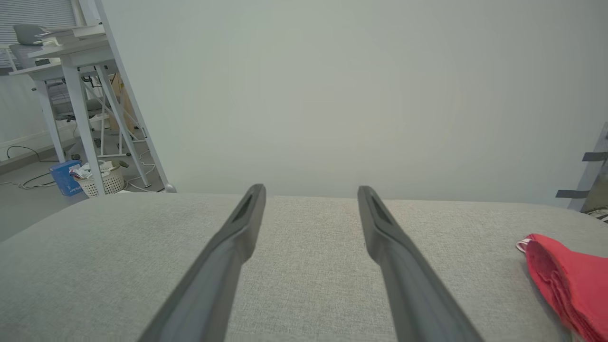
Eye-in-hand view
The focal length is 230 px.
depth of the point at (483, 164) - 52.3 cm
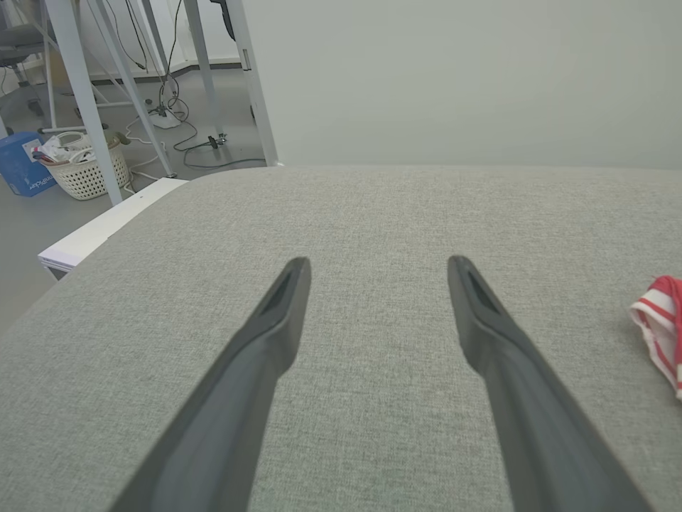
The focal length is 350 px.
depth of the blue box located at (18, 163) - 134.1 cm
